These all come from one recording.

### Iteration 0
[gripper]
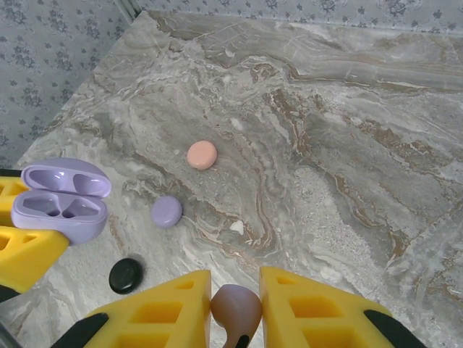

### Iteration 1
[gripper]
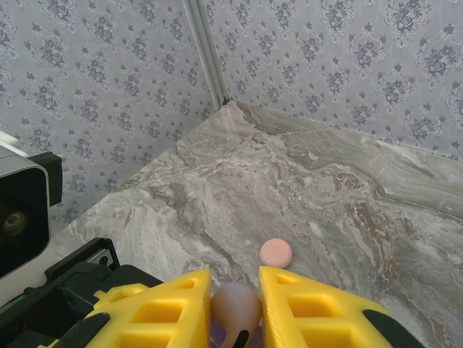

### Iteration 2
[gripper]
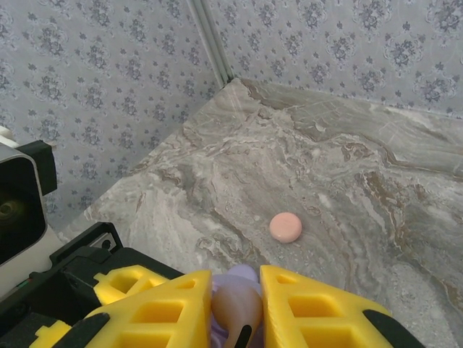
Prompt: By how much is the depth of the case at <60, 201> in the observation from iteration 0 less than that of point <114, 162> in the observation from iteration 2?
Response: 558 millimeters

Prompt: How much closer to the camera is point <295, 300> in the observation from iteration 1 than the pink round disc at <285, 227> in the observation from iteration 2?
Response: 358 millimeters

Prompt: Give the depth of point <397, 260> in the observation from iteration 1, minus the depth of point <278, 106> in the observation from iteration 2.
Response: -272 millimeters

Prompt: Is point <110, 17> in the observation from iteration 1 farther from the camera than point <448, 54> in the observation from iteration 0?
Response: Yep

